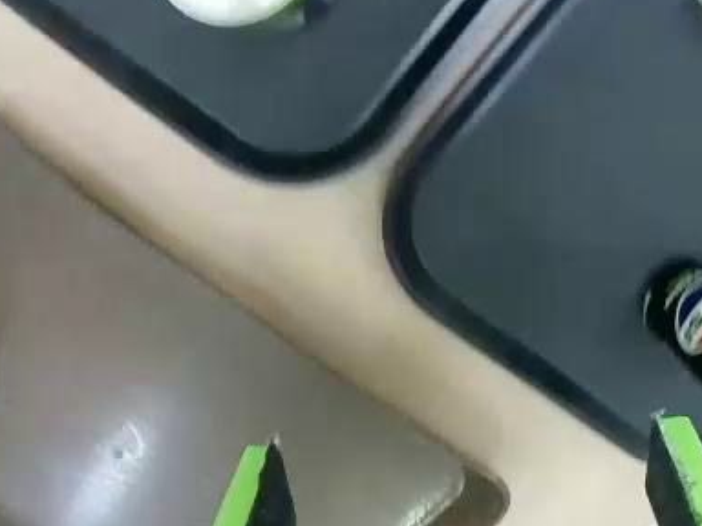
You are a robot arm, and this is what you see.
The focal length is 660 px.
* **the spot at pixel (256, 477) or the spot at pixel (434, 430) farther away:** the spot at pixel (434, 430)
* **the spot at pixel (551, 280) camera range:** 0.328 meters
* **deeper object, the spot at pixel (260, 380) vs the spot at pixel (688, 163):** the spot at pixel (260, 380)
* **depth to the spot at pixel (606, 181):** 0.310 meters
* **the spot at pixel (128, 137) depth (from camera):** 0.318 meters
